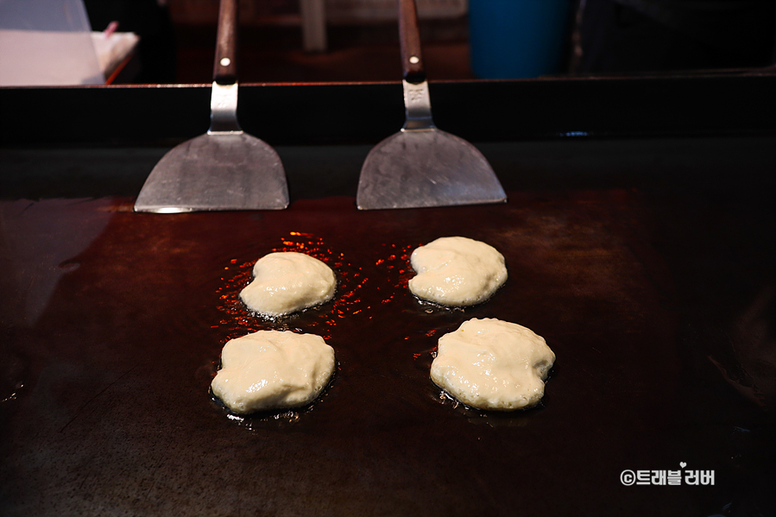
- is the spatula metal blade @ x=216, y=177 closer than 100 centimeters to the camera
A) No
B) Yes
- B
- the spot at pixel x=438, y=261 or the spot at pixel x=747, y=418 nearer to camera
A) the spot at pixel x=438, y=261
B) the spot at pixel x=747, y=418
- B
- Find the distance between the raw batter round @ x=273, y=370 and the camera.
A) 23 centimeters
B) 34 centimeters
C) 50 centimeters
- C
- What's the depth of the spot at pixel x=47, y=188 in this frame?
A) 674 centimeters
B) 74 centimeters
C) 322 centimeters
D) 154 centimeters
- B
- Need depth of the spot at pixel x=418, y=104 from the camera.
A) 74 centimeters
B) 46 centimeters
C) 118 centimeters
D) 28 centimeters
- A
